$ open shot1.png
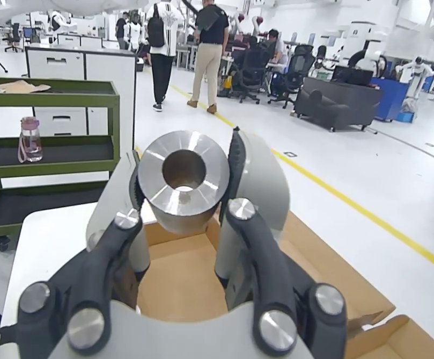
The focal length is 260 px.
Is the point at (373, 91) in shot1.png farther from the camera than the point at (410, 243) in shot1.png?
yes

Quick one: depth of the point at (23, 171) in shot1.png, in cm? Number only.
101.9

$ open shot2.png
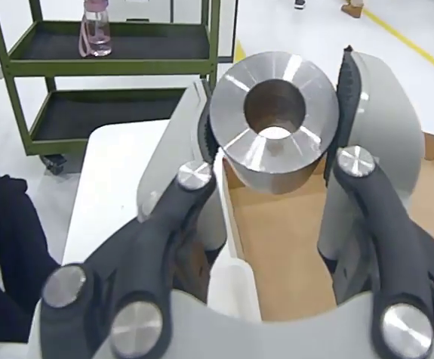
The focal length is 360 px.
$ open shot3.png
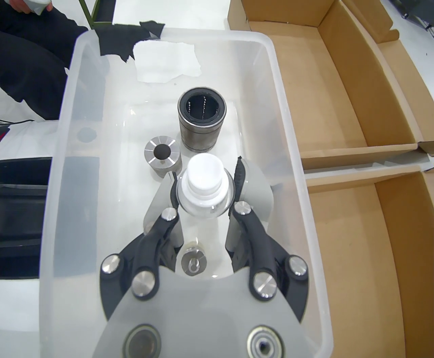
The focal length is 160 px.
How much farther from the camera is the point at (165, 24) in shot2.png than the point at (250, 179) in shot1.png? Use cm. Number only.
126.8

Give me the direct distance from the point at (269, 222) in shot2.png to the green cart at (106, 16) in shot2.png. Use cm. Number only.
101.7

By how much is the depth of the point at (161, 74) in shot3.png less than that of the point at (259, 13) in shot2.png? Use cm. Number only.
231.1

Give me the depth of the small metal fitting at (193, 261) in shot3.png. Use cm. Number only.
15.0

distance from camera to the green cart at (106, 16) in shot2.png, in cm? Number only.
121.9

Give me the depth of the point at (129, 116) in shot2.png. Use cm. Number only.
151.4

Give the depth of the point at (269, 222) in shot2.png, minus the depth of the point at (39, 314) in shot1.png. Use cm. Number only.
48.5

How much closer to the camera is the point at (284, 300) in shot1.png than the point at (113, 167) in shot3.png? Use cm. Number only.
14.2

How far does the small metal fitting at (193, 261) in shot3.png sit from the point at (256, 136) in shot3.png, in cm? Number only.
15.7

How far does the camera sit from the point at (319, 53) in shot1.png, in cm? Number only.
333.6

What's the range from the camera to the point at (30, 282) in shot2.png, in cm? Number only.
90.3

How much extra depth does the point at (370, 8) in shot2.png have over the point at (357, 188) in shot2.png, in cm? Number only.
256.5

